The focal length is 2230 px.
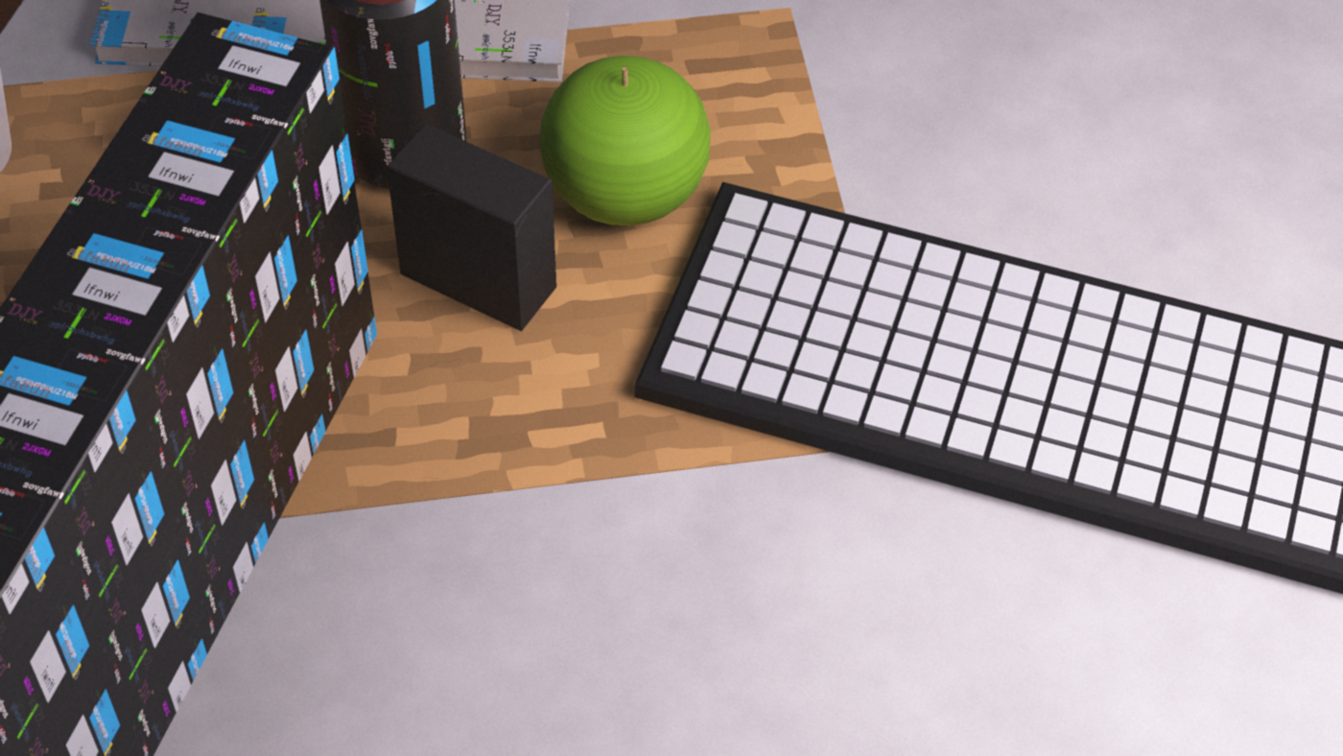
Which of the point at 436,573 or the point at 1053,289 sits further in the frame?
the point at 1053,289

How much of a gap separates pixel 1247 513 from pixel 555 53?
41.4 centimetres

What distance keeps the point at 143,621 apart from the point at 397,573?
13.4 cm

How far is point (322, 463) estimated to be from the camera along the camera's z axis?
3.261 feet

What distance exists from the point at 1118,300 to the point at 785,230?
15.9 cm

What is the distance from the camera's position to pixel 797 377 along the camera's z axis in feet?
3.297

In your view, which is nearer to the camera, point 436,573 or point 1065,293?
point 436,573

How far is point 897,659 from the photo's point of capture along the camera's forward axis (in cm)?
93.9

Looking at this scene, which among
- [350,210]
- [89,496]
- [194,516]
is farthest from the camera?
[350,210]

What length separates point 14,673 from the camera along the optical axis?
2.492ft

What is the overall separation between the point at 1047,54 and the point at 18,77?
0.527m

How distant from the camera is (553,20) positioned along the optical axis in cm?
114.5

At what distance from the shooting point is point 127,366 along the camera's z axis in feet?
2.595

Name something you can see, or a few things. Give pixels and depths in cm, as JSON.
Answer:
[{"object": "box", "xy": [473, 225], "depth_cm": 99.6}]

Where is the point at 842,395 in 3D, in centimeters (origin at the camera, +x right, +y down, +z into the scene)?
(7.7, 0.8, 99.9)

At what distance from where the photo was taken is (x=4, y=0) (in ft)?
7.554

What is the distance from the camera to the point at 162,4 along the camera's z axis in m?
1.149

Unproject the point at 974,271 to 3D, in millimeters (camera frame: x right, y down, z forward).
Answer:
(141, -50, 1044)
